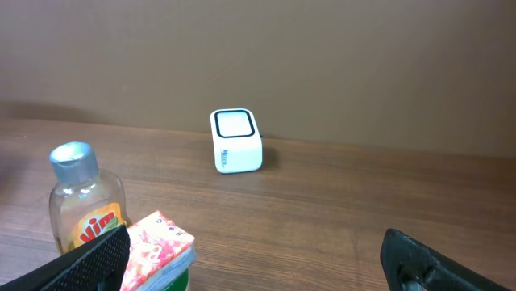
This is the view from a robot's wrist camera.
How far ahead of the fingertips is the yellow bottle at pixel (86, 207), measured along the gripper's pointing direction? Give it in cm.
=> roughly 10.3 cm
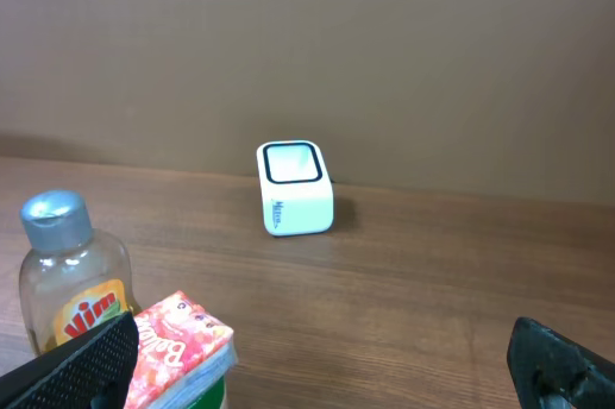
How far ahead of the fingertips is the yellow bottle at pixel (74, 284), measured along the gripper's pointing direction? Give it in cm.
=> roughly 10.3 cm
